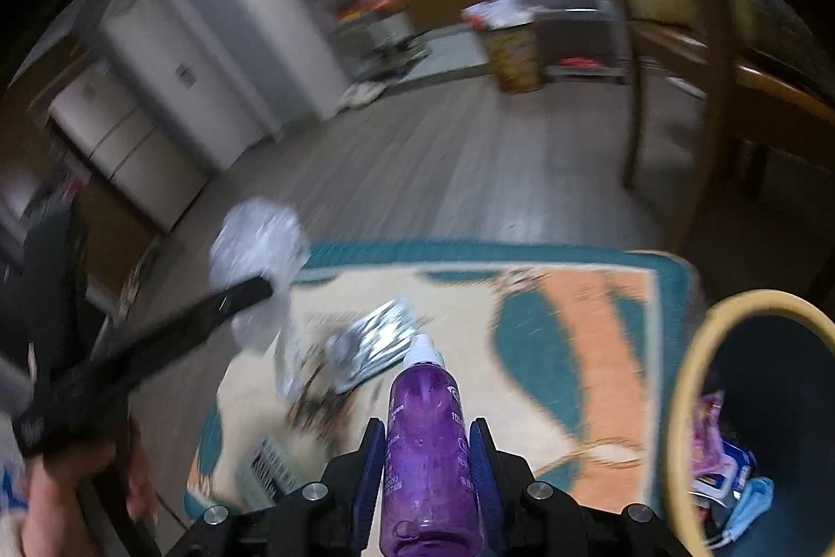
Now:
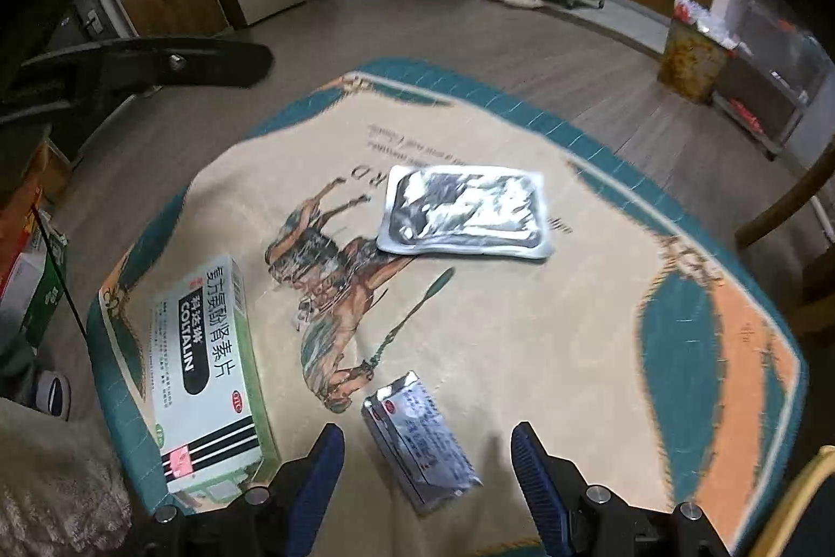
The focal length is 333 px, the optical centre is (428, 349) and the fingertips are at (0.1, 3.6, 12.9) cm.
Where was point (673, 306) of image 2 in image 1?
[512, 319]
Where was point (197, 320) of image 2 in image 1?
[266, 470]
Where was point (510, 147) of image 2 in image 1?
[382, 286]
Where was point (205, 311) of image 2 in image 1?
[269, 463]
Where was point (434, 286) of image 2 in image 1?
[372, 396]
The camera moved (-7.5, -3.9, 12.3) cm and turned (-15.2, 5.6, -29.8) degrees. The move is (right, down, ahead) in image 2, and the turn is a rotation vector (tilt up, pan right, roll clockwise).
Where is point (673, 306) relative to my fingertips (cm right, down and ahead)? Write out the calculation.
In image 1: (512, 319)
Lens distortion: too large to triangulate
Depth ≈ 15.6 cm
Right of the camera ≈ 14.4 cm
Down from the camera ≈ -2.5 cm
Offset = (right, down, depth) - fingertips = (14.4, -2.5, 15.6) - (0.1, 3.6, 12.9) = (14.3, -6.1, 2.7) cm
Between the fingers? no
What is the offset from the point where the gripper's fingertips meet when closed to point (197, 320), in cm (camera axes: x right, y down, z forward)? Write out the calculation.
In image 1: (266, 470)
Lens distortion: too large to triangulate
Depth ≈ 15.1 cm
Right of the camera ≈ -12.7 cm
Down from the camera ≈ -1.6 cm
Offset = (right, down, depth) - fingertips = (-12.7, -1.6, 15.1) - (0.1, 3.6, 12.9) = (-12.8, -5.2, 2.2) cm
Between the fingers? no
